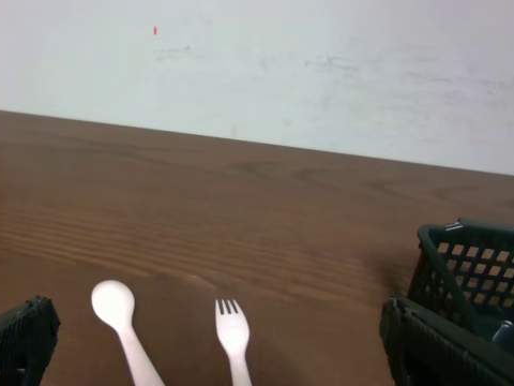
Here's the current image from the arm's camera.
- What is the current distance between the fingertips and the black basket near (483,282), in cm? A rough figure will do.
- The fingertips are 30 cm from the black basket.
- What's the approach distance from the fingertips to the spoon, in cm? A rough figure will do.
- That'd be 16 cm.
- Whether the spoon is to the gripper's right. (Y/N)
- N
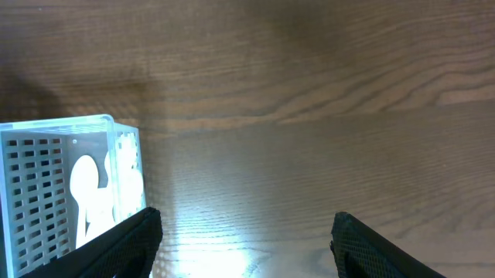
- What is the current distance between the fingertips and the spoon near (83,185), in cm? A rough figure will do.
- The fingertips are 33 cm from the spoon near (83,185).
